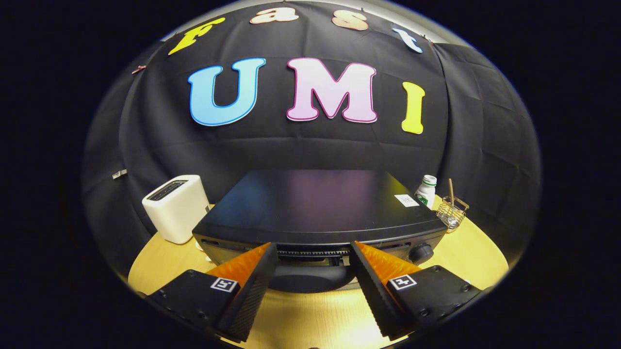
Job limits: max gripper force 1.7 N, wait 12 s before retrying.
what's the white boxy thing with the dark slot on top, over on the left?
It looks like a white toaster.

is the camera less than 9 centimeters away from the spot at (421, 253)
no

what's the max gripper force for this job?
1.7 N

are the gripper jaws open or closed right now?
open

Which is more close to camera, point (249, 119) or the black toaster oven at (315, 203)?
black toaster oven at (315, 203)

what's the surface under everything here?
a light wooden tabletop

